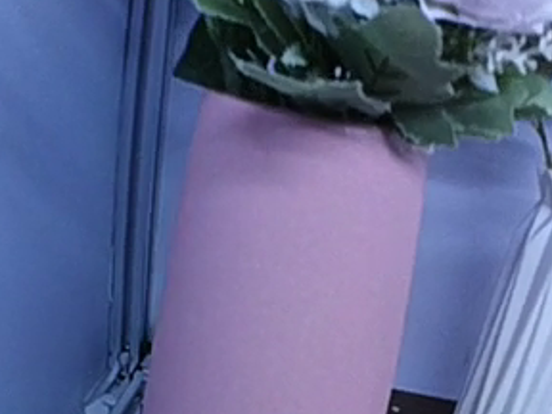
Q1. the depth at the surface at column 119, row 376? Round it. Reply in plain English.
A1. It's roughly 56 cm from the lens.

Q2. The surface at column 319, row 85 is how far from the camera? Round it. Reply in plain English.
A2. I'd estimate 17 cm.

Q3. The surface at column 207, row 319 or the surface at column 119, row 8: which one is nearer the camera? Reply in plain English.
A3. The surface at column 207, row 319.

